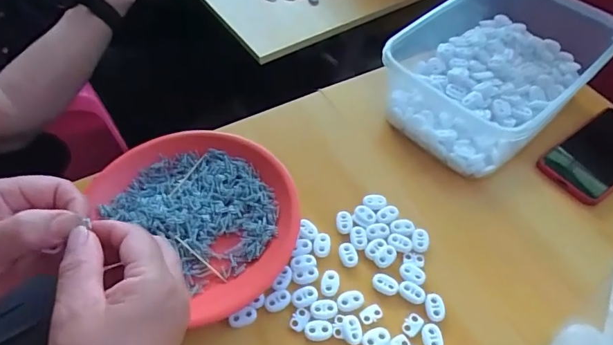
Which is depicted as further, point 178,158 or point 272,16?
point 272,16

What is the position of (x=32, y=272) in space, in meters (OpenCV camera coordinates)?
(-0.183, 0.067, 0.286)

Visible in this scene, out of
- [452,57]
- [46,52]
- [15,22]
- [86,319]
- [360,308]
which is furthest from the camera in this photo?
[15,22]

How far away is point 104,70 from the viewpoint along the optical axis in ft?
3.198

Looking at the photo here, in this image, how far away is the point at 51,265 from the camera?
0.284m

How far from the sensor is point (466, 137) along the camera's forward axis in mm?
428

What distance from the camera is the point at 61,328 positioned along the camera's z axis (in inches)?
8.53

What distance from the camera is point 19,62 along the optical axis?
21.12 inches

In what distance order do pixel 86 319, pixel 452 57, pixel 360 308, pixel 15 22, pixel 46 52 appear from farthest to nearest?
1. pixel 15 22
2. pixel 46 52
3. pixel 452 57
4. pixel 360 308
5. pixel 86 319

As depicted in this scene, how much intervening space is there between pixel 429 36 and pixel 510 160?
6.71 inches

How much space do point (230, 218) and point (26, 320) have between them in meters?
0.225

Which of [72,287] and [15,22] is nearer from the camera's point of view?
[72,287]

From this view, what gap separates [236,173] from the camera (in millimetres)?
419

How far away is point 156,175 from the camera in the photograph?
1.400 feet

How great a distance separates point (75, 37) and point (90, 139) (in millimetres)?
210

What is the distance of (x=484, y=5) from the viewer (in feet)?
1.695

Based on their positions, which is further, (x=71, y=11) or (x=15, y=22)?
(x=15, y=22)

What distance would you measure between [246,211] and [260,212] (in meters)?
0.013

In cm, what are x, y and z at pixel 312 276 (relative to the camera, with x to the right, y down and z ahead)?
(0.5, 8.9, 36.4)

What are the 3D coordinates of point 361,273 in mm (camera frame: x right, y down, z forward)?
(48, 87, 367)

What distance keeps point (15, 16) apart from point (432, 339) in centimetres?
80.4

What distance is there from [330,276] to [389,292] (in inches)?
2.03

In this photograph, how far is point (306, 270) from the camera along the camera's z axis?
36.5cm
